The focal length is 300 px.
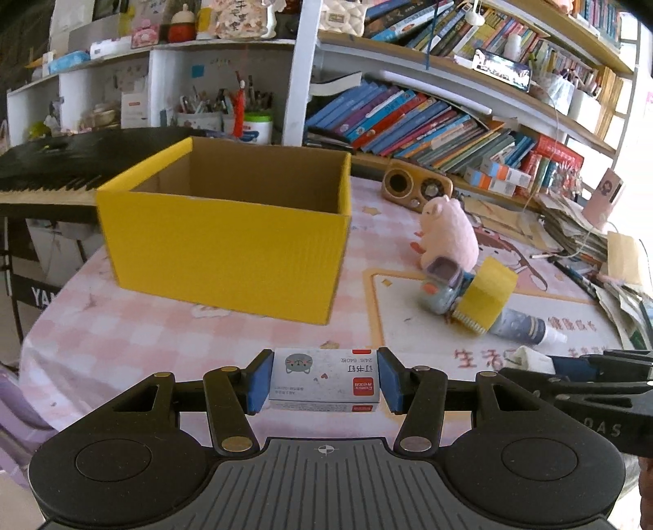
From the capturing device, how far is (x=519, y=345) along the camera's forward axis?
310 mm

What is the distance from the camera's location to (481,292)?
271 millimetres

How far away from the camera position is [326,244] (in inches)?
9.32

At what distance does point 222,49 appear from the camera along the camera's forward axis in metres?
0.701

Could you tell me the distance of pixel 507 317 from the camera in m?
0.300

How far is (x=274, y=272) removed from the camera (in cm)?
25.7

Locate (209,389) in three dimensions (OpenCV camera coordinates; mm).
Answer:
(-36, 33, 84)

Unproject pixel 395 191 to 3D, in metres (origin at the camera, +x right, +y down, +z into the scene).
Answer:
(0.130, -0.172, 0.557)

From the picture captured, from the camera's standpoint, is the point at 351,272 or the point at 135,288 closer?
the point at 135,288

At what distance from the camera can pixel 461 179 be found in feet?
2.322

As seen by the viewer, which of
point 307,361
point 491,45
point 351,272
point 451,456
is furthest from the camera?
point 491,45

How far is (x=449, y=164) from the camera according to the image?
0.715 meters

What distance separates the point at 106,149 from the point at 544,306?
3.082ft

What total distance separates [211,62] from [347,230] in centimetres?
90.4

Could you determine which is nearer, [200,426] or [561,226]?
[200,426]

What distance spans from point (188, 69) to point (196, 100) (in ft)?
0.487

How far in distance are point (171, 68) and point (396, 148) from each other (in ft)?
2.231

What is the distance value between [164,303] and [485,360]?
1.111 feet

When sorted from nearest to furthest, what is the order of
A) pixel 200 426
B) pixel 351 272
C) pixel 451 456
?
1. pixel 451 456
2. pixel 200 426
3. pixel 351 272

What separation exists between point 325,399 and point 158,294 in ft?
0.779

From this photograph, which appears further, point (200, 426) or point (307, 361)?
point (200, 426)

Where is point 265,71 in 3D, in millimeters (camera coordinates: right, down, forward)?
(-187, -624, 737)

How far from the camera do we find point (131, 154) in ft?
1.708
